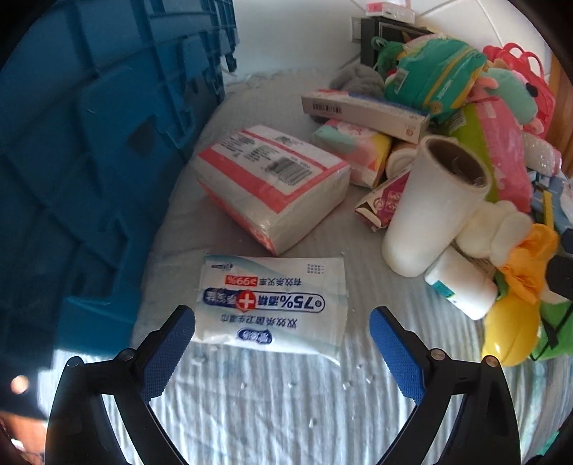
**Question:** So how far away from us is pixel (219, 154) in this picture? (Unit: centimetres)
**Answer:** 17.3 cm.

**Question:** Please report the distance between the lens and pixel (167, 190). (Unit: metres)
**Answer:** 0.202 m.

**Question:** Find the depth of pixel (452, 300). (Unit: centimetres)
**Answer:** 12.2 cm.

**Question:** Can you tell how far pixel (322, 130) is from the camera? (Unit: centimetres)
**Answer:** 18.8 cm.

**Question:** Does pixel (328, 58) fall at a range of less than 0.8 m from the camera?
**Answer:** Yes.

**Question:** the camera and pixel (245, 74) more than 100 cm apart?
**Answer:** No.

